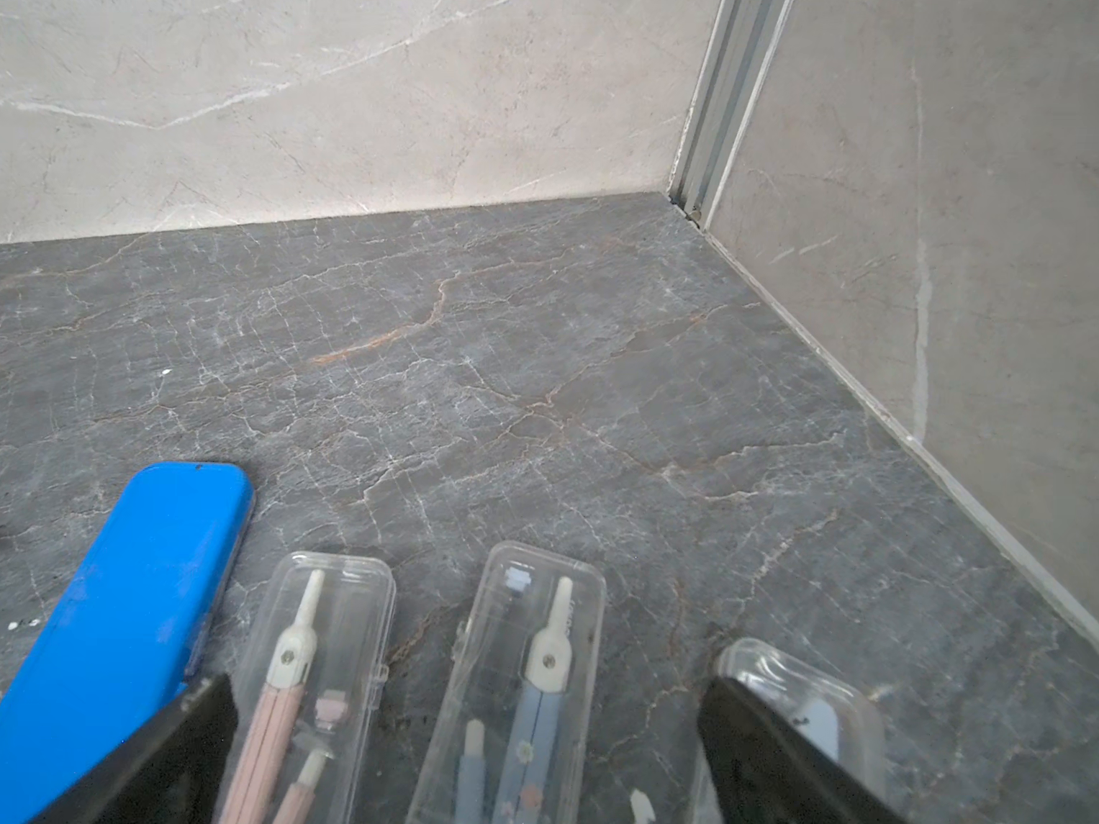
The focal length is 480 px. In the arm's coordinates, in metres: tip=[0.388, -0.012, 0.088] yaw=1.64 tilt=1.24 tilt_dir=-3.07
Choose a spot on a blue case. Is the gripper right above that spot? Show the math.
Blue case: pixel (119, 647)
Where the gripper would land: (480, 781)
Offset right in the image ~ -0.120 m
Offset up in the image ~ 0.030 m
Image right, in the arm's axes = (cos(yaw), sin(yaw)) = (cos(1.64), sin(1.64)) = (-0.069, 0.998)
Image up, in the arm's axes = (-sin(yaw), cos(yaw)) = (-0.998, -0.069)
Move = offset right * image right + offset up * image up = -0.120 * (-0.069, 0.998) + 0.030 * (-0.998, -0.069) = (-0.022, -0.122) m
Target = tip + move = (0.388, -0.012) + (-0.022, -0.122) = (0.366, -0.134) m
Length of the move = sqrt((-0.022)**2 + (-0.122)**2) = 0.124 m
Lined up (within 0.02 m)? 0.124 >= 0.02, so no
